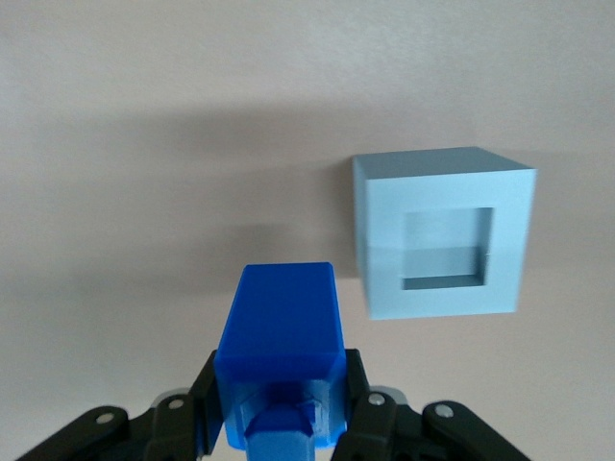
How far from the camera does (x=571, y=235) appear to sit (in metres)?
0.293

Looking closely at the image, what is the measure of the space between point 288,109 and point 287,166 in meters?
0.041

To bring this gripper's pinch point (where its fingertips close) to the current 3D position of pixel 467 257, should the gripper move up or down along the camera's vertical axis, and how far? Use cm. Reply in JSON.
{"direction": "up", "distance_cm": 3.7}

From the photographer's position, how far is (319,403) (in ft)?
0.393

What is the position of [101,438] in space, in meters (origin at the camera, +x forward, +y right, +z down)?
(0.095, -0.054, 0.054)

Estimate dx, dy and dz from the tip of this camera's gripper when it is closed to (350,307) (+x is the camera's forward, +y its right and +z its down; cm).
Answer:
(16.5, 4.3, 1.3)

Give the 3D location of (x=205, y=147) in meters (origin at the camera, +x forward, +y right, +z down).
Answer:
(0.272, -0.078, -0.062)

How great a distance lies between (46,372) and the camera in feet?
1.147

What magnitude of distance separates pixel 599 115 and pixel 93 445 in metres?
0.337

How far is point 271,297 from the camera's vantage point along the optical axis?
0.516 feet

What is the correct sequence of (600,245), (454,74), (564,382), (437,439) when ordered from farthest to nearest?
(564,382), (600,245), (454,74), (437,439)

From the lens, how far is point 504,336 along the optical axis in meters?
0.329

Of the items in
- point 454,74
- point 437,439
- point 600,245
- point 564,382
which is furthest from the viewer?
point 564,382

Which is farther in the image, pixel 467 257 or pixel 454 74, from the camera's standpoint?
pixel 454 74

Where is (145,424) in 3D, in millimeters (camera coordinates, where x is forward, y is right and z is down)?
(101, -46, 53)

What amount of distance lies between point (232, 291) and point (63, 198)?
151mm

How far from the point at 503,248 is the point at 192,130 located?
8.69 inches

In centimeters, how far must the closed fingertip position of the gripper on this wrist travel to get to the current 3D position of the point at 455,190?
12.4

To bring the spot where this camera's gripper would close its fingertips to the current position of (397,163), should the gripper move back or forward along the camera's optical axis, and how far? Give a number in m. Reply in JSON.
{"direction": "forward", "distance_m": 0.080}

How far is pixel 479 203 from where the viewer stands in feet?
0.666

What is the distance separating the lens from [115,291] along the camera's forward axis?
0.317 m

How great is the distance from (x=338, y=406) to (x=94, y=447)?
7.0cm

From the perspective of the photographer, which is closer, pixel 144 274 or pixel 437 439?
pixel 437 439

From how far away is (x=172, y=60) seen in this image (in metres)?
0.251

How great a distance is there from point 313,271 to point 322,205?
0.113m

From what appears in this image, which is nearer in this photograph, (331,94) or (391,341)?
(331,94)

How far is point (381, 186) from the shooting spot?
201 mm
